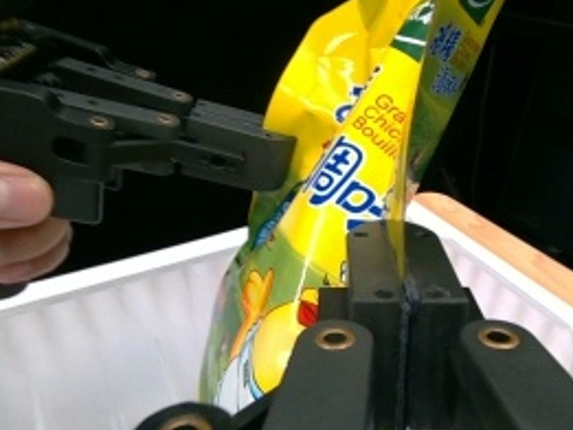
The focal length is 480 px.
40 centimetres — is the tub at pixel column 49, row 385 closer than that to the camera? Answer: Yes
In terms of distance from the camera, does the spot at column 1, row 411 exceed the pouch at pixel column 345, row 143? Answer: Yes
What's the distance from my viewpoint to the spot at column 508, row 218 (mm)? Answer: 1503 millimetres
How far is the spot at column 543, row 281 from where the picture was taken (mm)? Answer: 378 millimetres
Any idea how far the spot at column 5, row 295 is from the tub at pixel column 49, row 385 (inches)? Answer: 1.7 inches
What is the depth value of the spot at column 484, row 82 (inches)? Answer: 50.4 inches
